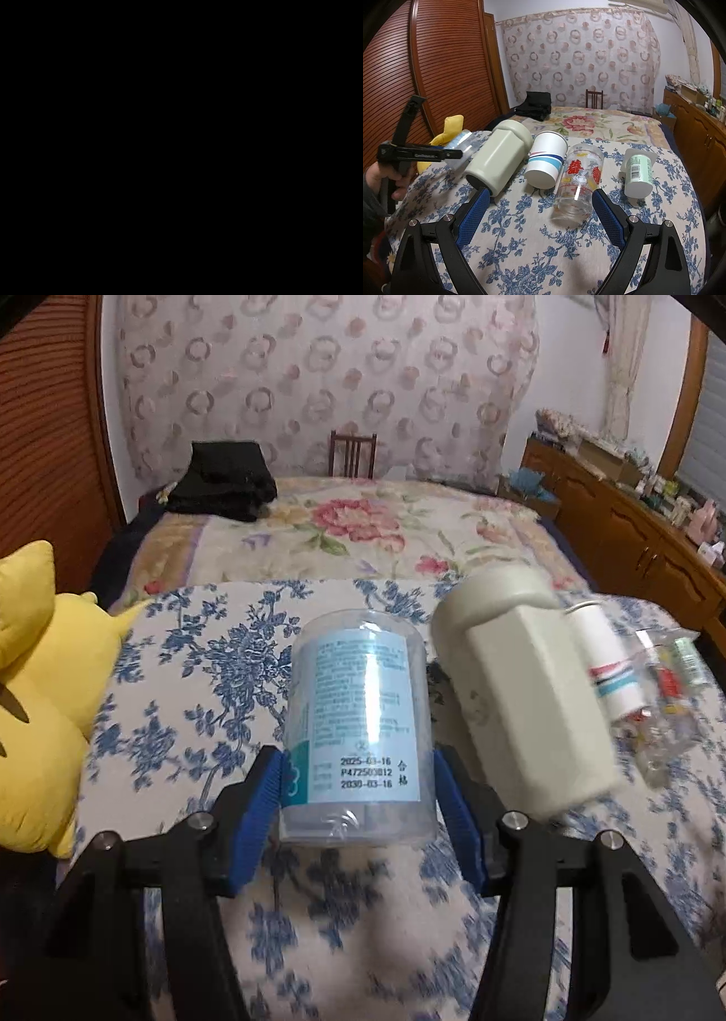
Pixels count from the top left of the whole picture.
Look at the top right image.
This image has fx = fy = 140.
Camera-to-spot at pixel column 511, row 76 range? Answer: 200.1 centimeters
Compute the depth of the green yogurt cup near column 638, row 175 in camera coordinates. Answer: 16.5 centimeters
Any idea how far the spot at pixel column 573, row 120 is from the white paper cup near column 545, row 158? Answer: 96.1 centimeters
